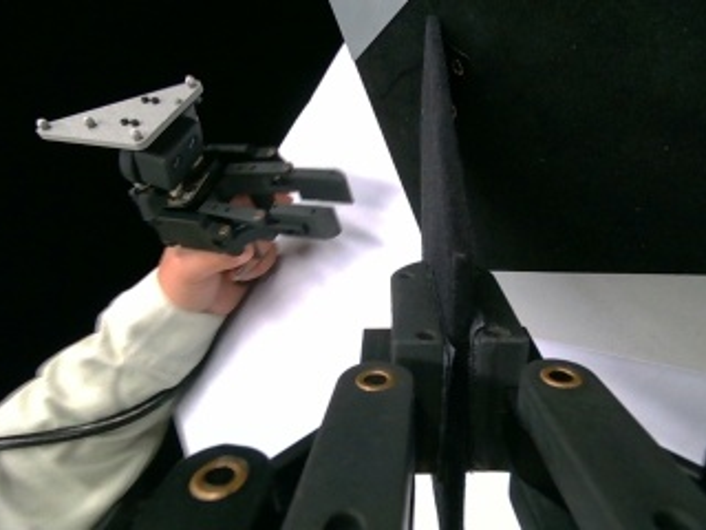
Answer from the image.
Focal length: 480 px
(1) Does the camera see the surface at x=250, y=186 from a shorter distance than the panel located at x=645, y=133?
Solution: no
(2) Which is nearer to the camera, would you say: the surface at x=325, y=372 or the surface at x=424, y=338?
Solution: surface at x=424, y=338
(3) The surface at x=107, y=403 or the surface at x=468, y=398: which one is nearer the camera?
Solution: surface at x=468, y=398
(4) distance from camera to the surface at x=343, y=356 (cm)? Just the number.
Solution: 30.6
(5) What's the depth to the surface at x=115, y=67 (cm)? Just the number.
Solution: 68.9
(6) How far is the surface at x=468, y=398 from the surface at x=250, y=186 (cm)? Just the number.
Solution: 29.0
